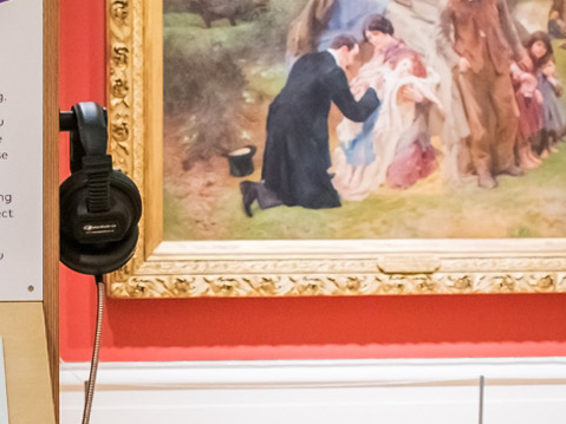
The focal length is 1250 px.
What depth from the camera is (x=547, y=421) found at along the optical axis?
25.2 ft

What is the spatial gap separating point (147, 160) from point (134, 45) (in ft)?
2.08

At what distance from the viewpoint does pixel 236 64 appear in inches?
283

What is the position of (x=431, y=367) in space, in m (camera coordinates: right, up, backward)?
(0.85, -0.91, -7.46)

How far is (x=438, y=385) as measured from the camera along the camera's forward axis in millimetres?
7472

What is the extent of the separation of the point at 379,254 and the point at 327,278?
34cm

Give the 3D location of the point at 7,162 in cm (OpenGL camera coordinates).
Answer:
(-40, 7, -179)

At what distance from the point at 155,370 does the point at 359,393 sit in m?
1.21

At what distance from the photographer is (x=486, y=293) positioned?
7599 mm

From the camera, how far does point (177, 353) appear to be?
7089 millimetres

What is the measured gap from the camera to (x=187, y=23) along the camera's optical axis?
7.12 metres

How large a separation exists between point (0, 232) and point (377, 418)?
5.76 m

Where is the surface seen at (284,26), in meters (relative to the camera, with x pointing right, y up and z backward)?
(-0.01, 1.05, -7.28)

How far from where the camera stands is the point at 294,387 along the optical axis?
7.23 meters

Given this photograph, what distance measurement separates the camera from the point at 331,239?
287 inches

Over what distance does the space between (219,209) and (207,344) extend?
77cm

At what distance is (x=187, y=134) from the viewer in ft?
23.2

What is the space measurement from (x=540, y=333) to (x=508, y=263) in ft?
1.72
